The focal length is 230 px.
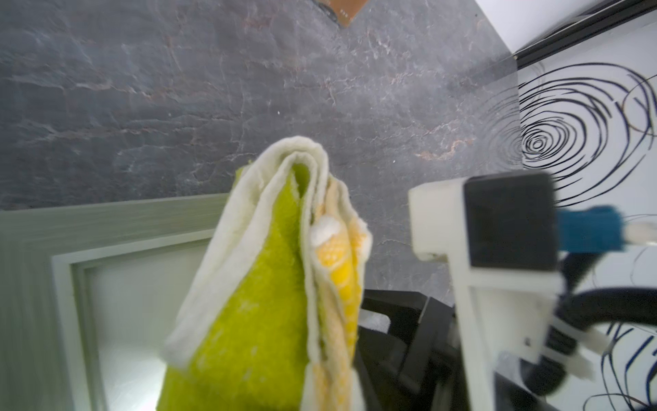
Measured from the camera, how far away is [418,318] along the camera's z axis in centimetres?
12.3

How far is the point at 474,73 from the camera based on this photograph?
0.39 meters

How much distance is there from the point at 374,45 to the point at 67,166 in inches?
9.94

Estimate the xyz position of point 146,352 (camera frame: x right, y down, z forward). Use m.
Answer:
(-0.087, 0.065, 0.110)

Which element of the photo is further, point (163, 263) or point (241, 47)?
point (241, 47)

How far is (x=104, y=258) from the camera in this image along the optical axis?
0.11 meters

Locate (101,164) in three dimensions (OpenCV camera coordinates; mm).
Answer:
(-108, -19, 110)

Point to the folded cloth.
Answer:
(256, 285)

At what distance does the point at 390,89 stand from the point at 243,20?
0.16m

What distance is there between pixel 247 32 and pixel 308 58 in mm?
49

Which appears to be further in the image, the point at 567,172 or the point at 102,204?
the point at 567,172

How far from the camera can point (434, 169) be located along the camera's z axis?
0.29 m

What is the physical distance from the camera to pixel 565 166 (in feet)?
1.76

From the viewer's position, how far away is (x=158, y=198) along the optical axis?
4.82 inches

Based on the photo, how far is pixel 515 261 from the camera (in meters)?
0.08

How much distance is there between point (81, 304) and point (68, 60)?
0.10 m

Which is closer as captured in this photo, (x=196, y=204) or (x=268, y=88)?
(x=196, y=204)

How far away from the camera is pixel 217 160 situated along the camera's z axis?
14.1 cm
